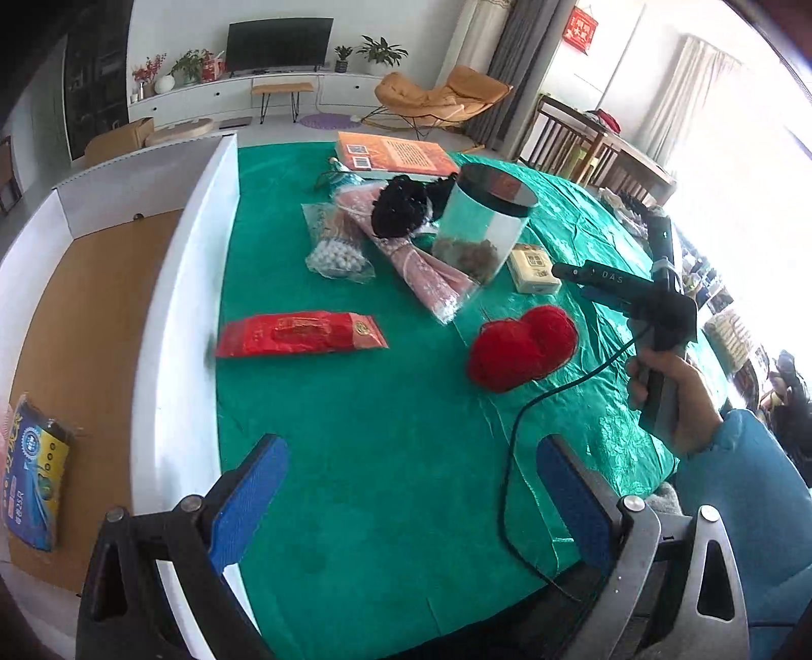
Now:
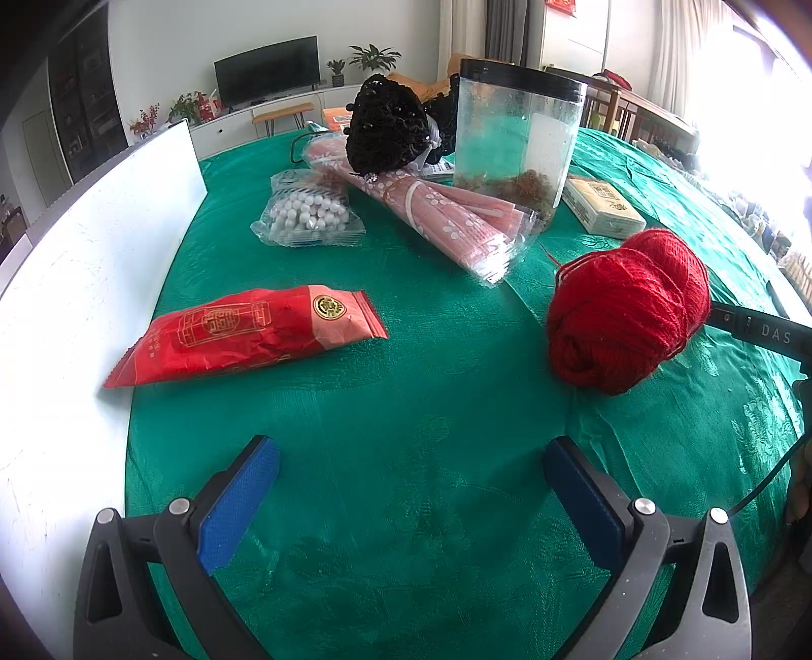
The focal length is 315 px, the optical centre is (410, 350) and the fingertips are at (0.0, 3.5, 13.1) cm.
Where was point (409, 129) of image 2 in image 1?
[415, 214]
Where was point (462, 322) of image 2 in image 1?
[425, 342]
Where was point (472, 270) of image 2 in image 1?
[435, 314]
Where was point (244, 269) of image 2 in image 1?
[291, 282]
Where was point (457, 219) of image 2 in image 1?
[432, 282]
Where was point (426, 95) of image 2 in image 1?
[431, 178]
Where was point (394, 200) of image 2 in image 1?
[396, 260]
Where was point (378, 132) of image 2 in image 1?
[396, 215]
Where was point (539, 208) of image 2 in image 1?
[486, 273]
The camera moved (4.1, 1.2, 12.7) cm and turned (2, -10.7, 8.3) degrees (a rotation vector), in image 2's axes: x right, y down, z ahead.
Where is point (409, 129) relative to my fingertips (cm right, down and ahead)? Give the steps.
Match in image 1: (415, 214)
Lens distortion: too large to triangulate
Depth ≈ 16.7 cm
Right of the camera ≈ -0.1 cm
Down from the camera ≈ -14.3 cm
From the fingertips = (right, down, depth) − fingertips = (-0.1, -14.3, 16.7) − (0.0, 3.5, 13.1) = (-0.1, -17.8, 3.6) cm
Between the fingers? no
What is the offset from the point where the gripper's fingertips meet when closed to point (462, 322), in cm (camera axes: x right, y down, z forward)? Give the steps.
Match in image 1: (425, 342)
Lens distortion: too large to triangulate
Depth ≈ 15.2 cm
Right of the camera = (x − centre x) × depth ÷ focal length = (462 − 410) × 15.2 ÷ 315 = 2.5 cm
Down from the camera = (y − centre y) × depth ÷ focal length = (322 − 350) × 15.2 ÷ 315 = -1.4 cm
From the fingertips = (right, down, depth) − fingertips = (2.5, -1.4, 15.2) − (0.0, 3.5, 13.1) = (2.5, -4.9, 2.1) cm
Between the fingers? no
